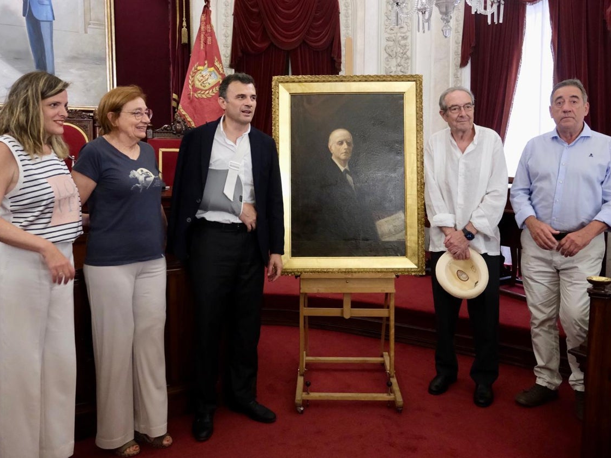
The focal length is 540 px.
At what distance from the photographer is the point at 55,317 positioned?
79.5 inches

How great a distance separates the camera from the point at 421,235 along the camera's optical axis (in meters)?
2.94

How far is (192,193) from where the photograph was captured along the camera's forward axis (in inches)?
99.9

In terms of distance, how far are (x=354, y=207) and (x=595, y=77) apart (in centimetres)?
307

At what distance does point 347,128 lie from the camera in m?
2.93

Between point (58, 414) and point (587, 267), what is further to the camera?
point (587, 267)

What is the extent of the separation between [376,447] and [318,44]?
15.7ft

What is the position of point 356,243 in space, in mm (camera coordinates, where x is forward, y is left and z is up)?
(2919, -278, -82)

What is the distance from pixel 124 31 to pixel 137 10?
28 centimetres

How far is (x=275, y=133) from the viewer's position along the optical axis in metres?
2.94

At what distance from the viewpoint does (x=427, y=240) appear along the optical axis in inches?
238

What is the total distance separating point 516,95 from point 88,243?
4.75 meters

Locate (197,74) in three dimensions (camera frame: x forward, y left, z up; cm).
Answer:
(542, 109, 156)

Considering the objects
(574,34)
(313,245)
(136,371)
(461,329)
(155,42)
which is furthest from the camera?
(155,42)

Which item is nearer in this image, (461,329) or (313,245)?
(313,245)

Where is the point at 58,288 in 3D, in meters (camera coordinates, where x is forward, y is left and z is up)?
(2.01, 0.92, -0.22)

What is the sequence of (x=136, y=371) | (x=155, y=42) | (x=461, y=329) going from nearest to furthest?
(x=136, y=371), (x=461, y=329), (x=155, y=42)

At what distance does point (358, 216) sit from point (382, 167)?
298 millimetres

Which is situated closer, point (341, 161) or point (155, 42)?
point (341, 161)

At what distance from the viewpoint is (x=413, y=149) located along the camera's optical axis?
2919 mm

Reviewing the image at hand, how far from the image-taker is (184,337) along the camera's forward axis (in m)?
2.92

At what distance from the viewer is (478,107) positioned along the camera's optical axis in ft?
18.6

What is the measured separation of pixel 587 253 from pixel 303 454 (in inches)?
69.2
